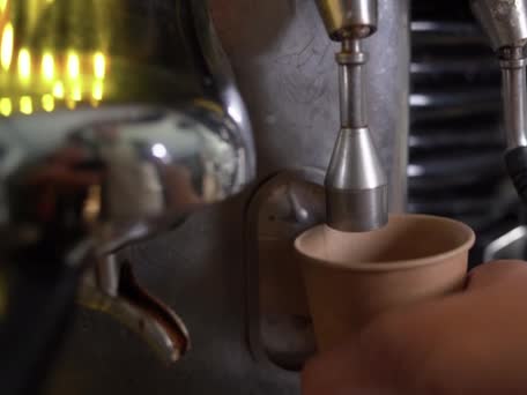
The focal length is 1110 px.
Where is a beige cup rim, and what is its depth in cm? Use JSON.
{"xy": [394, 265], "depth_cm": 47.3}
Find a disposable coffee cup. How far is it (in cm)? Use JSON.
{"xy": [380, 269], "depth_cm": 47.3}
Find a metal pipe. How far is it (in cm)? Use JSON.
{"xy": [514, 97], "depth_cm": 54.7}
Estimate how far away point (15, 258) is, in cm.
40.7
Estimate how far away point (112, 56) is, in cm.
44.0
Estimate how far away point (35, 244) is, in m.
0.408
